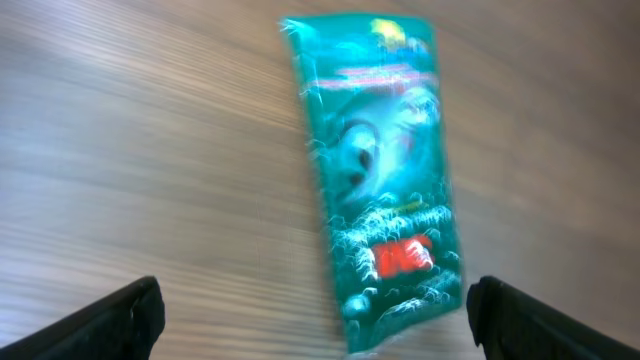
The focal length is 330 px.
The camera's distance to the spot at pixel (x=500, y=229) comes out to 360 mm.
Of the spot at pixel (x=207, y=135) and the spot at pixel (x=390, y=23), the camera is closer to the spot at pixel (x=207, y=135).
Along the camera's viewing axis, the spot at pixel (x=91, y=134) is 225 mm out.
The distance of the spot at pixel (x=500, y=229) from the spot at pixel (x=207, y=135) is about 321 mm.
